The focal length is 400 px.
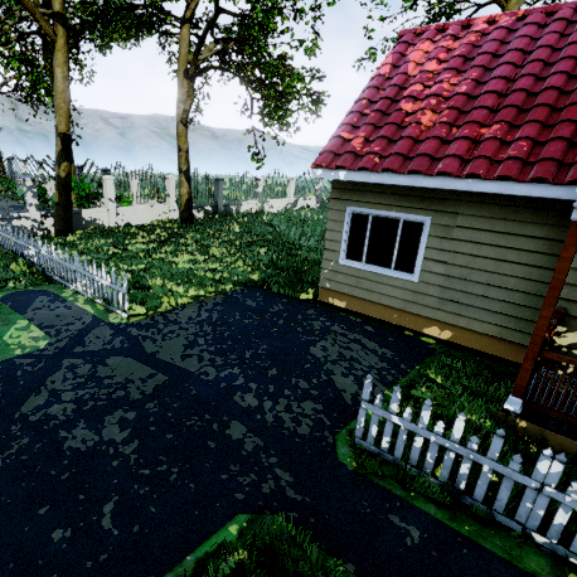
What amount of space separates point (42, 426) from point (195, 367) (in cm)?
265

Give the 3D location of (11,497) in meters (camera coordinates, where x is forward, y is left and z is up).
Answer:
(4.06, 3.13, -2.36)

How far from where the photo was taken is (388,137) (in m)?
9.25

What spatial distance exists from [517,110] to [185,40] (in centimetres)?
1317

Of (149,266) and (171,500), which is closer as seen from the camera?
(171,500)

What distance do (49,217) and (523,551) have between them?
58.1 feet

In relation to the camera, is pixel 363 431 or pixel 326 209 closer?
pixel 363 431

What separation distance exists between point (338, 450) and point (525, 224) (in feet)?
18.0

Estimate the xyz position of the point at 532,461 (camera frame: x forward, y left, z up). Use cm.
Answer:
(548, -315, -229)

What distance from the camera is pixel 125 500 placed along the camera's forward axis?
4.17 metres

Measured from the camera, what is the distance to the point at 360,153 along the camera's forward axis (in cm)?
939

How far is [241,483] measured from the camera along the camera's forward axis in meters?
4.59

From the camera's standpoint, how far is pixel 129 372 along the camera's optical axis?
6706mm

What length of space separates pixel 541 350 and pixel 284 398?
356 centimetres

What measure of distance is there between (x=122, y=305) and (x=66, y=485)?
510 centimetres

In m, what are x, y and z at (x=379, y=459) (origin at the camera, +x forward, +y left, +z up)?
(5.22, -1.17, -2.23)

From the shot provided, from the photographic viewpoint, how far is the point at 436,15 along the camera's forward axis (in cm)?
3050

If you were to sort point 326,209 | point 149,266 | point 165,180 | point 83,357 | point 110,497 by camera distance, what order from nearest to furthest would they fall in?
point 110,497
point 83,357
point 149,266
point 165,180
point 326,209

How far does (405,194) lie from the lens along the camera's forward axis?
9.15 m

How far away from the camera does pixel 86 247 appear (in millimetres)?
13866

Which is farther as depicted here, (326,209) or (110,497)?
(326,209)

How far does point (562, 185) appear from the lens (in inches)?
280

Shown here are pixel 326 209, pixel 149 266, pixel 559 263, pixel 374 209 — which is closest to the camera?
pixel 559 263
